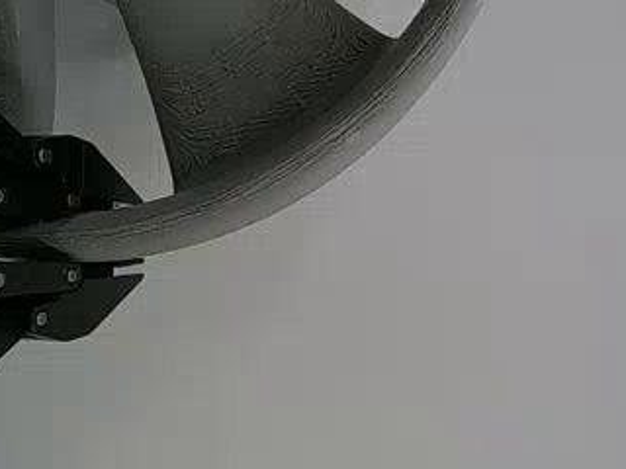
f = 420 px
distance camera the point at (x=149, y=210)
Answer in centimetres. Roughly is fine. Approximately 11 centimetres
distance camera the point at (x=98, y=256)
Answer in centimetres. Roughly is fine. Approximately 12 centimetres
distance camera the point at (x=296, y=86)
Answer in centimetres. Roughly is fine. Approximately 13 centimetres
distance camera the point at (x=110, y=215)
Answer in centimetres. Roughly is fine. Approximately 11 centimetres
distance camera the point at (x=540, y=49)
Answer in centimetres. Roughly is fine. Approximately 24 centimetres
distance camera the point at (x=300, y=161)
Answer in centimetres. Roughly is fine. Approximately 11 centimetres
